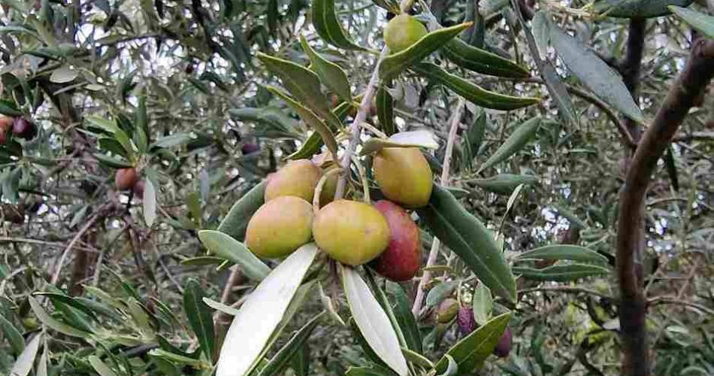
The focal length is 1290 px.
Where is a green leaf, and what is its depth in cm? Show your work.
Position in the image: (472, 89)
Endpoints: (412, 67), (535, 103)
Span in pixels = sqrt((535 - 412)^2 + (103 - 67)^2) = 128 px
True span ≈ 3.7 cm
Distance = focal length * true span / span in pixels = 1290 * 3.7 / 128 = 37.3 cm
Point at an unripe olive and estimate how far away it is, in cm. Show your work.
Position in the image: (399, 244)
Endpoints: (395, 204), (401, 280)
Span in pixels = sqrt((401 - 395)^2 + (280 - 204)^2) = 76 px
True span ≈ 2.1 cm
Distance = focal length * true span / span in pixels = 1290 * 2.1 / 76 = 35.6 cm
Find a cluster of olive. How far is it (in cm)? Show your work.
Position in the image: (346, 215)
Endpoints: (248, 222), (427, 201)
Span in pixels = sqrt((427 - 248)^2 + (222 - 201)^2) = 180 px
True span ≈ 4.8 cm
Distance = focal length * true span / span in pixels = 1290 * 4.8 / 180 = 34.4 cm
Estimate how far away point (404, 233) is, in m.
0.347
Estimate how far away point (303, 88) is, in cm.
35.2
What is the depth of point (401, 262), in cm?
34.8
